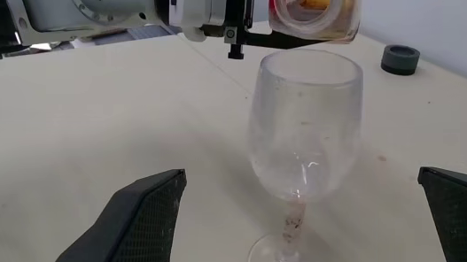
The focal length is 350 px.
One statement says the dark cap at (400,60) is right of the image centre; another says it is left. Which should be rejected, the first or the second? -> the second
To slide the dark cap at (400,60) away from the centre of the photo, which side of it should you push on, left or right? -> left
